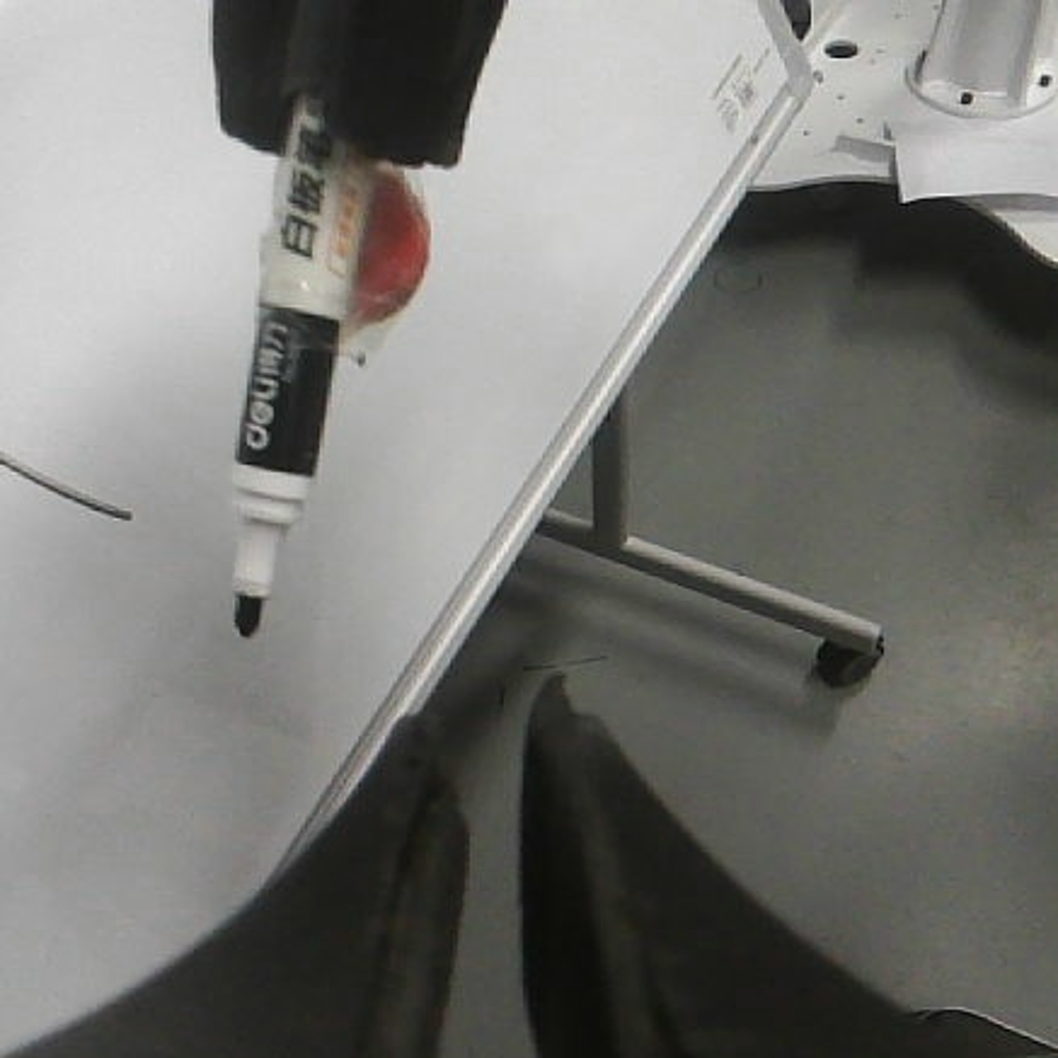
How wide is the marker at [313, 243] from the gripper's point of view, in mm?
14 mm.
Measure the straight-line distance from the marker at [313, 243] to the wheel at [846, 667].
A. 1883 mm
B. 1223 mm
B
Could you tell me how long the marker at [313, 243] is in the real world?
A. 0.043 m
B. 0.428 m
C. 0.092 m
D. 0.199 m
C
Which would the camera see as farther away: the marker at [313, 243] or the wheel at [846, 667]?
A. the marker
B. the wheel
B
